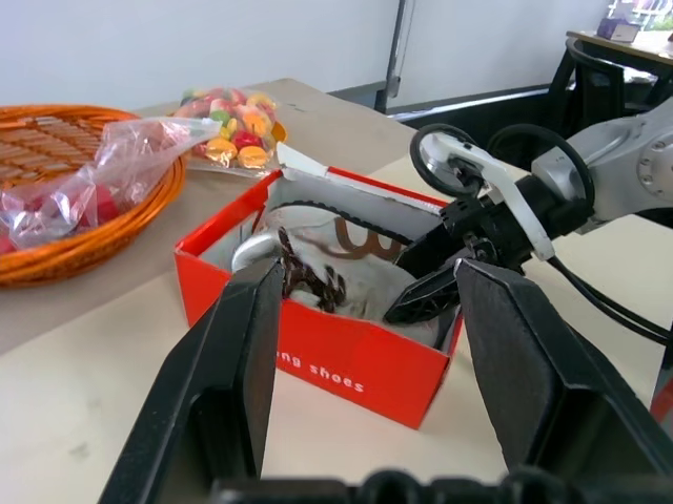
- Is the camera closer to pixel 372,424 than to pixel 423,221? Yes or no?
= Yes.
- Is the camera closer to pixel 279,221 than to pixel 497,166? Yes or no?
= No.
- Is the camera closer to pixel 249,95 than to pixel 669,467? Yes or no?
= No.
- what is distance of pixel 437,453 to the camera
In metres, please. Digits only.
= 0.244
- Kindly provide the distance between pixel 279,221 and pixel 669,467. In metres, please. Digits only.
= 0.274
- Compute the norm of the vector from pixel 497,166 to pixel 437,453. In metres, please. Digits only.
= 0.173
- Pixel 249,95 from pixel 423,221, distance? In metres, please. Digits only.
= 0.296
